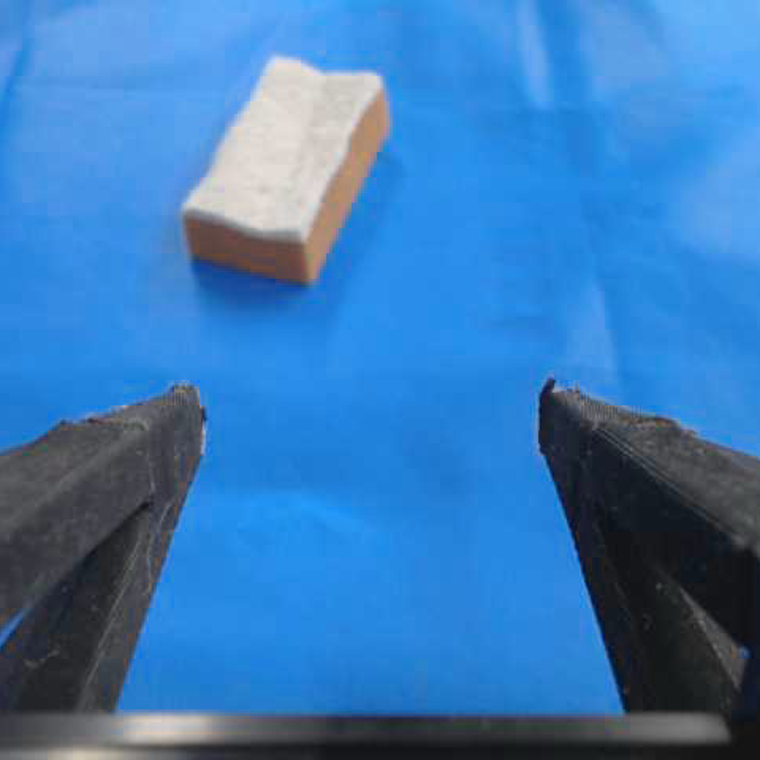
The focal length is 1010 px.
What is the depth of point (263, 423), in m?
0.381
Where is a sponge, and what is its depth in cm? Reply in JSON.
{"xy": [266, 212], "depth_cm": 40.7}
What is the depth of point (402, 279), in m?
0.422
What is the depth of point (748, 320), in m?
0.402
